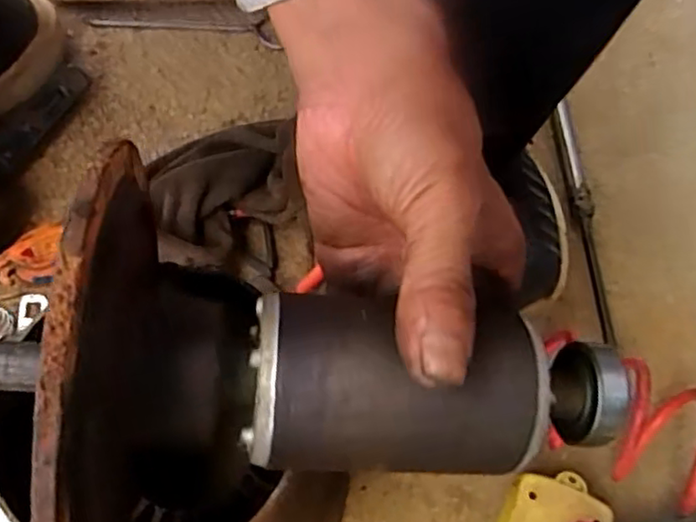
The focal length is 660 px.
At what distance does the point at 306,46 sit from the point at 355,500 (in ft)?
0.921

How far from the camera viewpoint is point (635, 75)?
52.3cm

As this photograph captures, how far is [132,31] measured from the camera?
580 millimetres

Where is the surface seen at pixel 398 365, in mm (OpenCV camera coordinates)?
(16, 33, 204)

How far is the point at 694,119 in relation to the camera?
49.9cm

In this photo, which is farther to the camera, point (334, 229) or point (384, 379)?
point (334, 229)

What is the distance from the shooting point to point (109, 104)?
0.549 m

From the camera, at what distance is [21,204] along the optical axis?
19.82 inches

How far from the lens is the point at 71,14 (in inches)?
22.95

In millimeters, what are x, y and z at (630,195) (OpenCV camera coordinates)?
(207, -47, 486)

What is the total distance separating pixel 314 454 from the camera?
0.206m

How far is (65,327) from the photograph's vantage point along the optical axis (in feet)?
0.484

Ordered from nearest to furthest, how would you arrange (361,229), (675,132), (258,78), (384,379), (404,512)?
(384,379), (361,229), (404,512), (675,132), (258,78)

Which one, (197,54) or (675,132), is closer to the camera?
(675,132)

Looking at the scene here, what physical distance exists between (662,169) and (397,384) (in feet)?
1.227

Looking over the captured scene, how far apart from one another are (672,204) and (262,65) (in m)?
0.340

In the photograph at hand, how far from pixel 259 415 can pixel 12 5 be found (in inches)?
17.73

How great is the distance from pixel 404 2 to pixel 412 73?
0.031 metres

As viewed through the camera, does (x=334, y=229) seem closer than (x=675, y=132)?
Yes

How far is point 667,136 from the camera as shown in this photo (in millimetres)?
501

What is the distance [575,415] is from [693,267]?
10.80 inches

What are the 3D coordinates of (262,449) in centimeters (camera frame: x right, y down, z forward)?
(-2.7, 5.9, 20.2)

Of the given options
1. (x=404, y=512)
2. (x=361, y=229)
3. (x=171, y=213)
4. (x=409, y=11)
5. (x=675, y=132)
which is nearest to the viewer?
(x=409, y=11)
